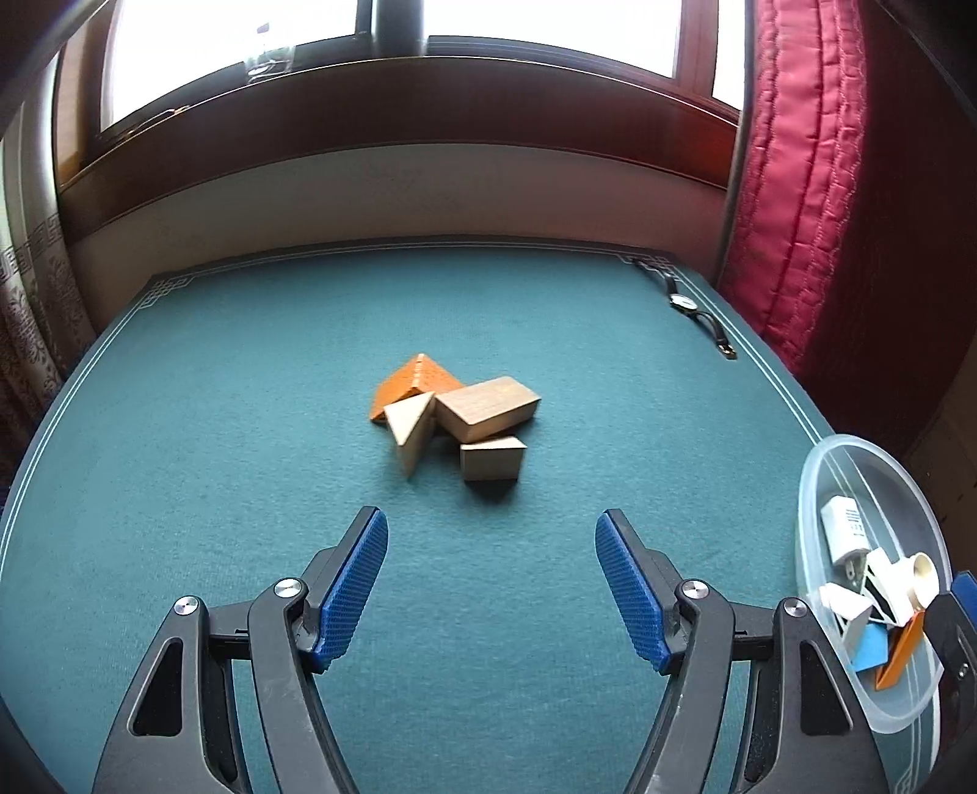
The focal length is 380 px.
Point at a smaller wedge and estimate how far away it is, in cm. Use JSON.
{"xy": [493, 458], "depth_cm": 17.7}
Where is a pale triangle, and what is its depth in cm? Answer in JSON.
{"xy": [412, 433], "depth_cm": 17.3}
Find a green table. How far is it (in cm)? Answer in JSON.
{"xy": [243, 427], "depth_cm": 19.8}
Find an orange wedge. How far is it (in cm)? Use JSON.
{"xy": [415, 381], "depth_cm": 19.5}
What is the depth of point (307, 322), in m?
0.279
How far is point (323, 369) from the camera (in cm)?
24.0
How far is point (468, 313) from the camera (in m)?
0.298
